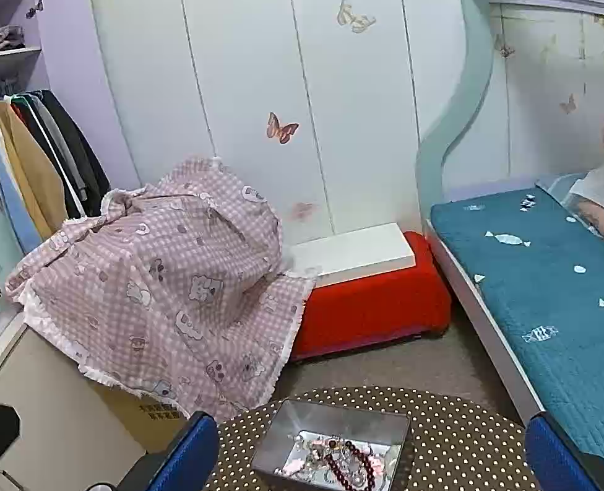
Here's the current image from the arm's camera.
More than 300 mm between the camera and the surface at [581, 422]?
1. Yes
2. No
1
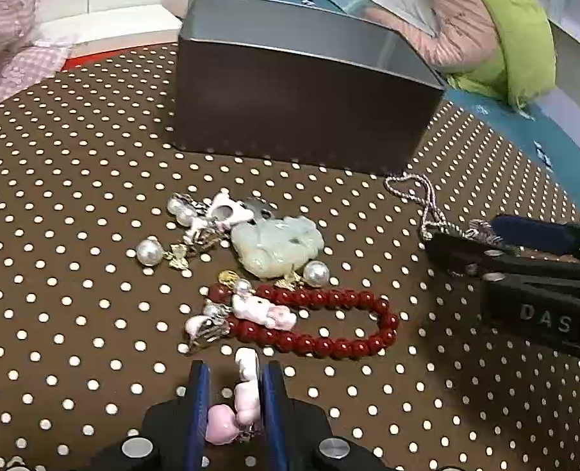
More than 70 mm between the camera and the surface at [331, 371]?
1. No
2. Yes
2
